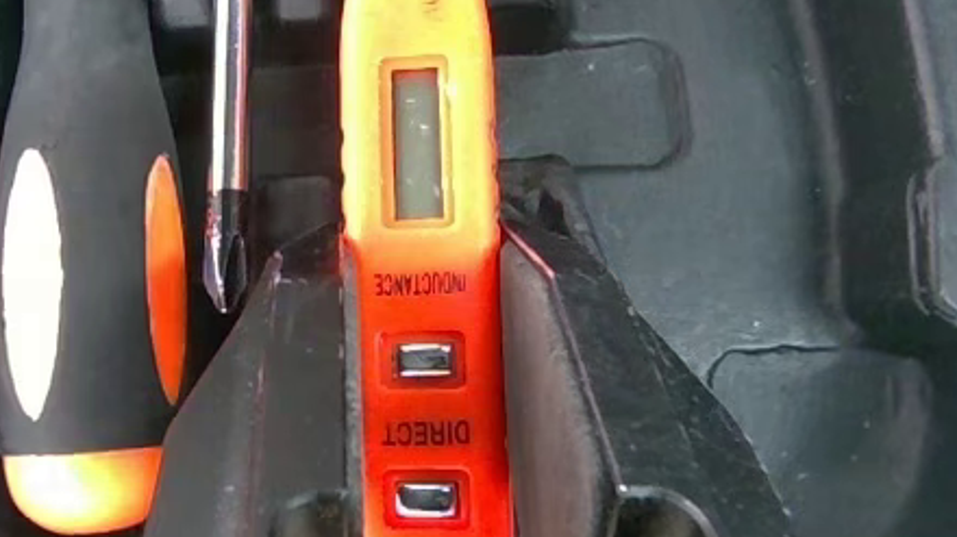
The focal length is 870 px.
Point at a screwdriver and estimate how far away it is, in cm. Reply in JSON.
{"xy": [88, 285], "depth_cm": 10.1}
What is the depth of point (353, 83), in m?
0.094
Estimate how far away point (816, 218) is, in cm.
11.7
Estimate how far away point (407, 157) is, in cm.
9.2
